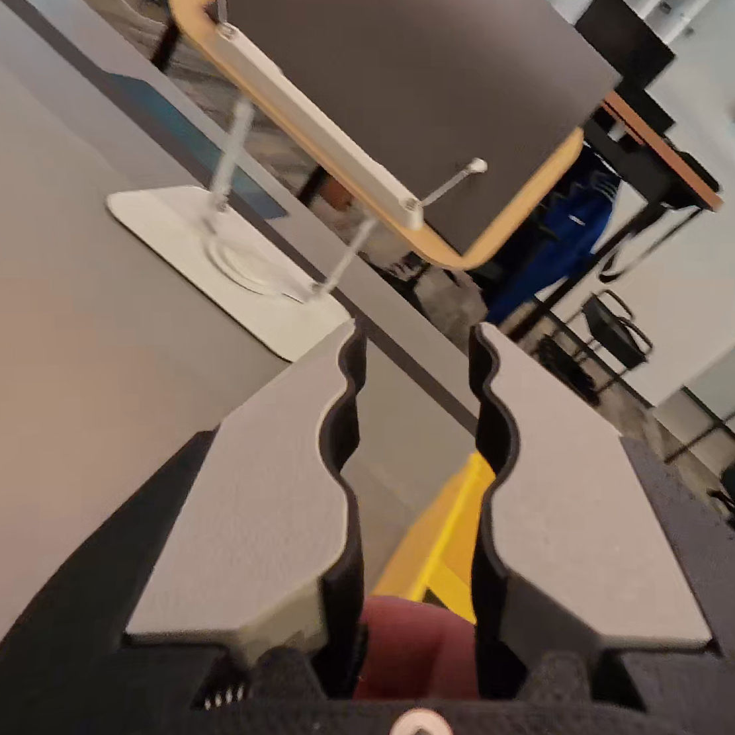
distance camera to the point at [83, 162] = 0.52 metres.
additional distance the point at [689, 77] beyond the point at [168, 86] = 3.00 metres.
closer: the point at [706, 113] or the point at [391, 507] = The point at [391, 507].
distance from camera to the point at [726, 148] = 3.85 metres.
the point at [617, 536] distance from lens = 0.07 metres.
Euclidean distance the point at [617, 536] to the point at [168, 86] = 0.88 metres.
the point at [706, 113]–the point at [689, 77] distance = 0.30 metres.
